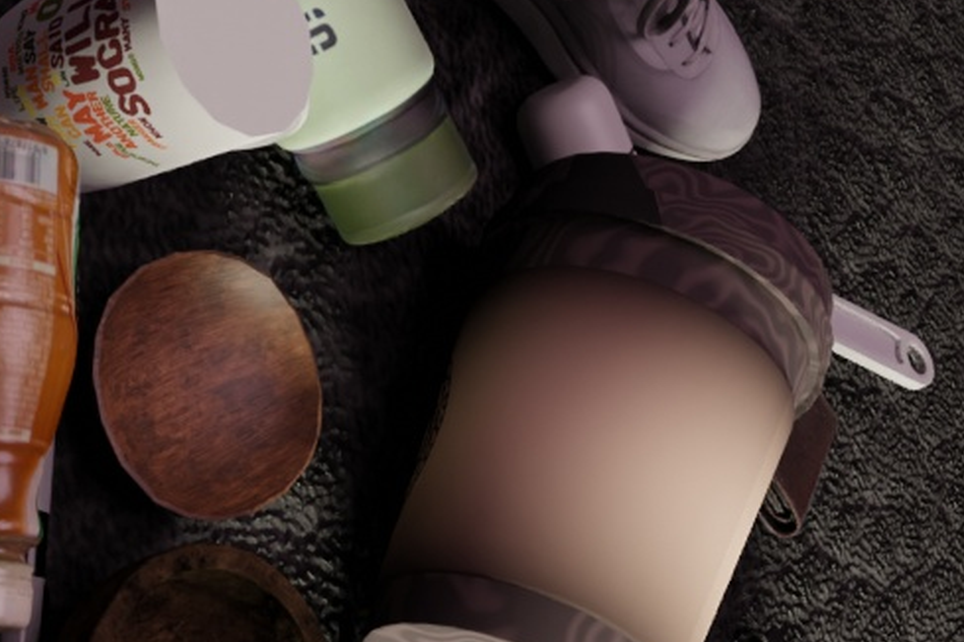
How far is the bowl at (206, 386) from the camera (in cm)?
69.2
